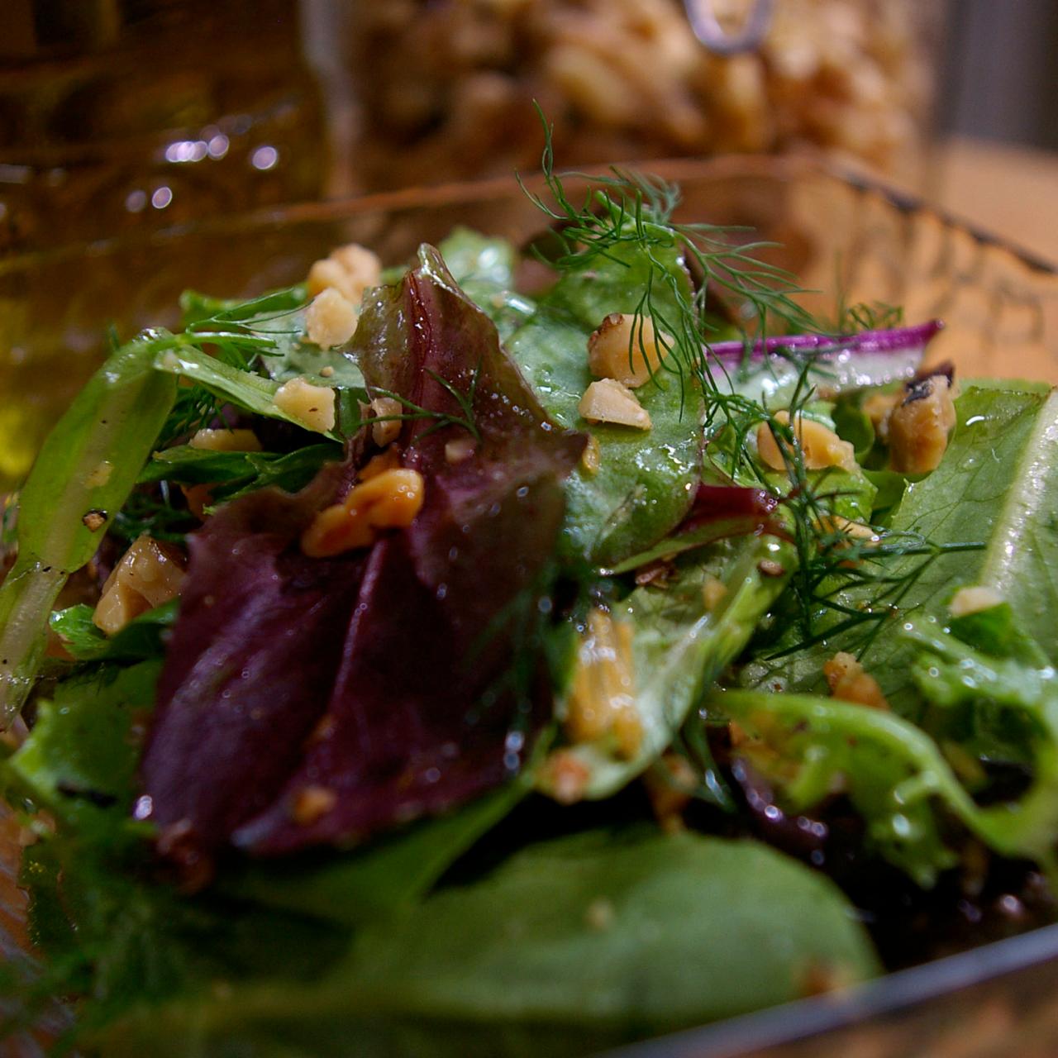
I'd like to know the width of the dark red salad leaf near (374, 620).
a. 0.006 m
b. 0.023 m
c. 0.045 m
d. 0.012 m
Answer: c
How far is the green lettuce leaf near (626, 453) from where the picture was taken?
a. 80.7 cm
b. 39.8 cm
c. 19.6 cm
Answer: c
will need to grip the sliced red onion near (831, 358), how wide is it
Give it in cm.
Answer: 0.8 cm
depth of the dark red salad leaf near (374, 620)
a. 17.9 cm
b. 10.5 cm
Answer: a
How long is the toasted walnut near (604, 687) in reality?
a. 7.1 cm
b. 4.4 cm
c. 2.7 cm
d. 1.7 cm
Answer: d
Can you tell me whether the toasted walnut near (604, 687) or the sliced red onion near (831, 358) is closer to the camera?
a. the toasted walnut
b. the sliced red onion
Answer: a
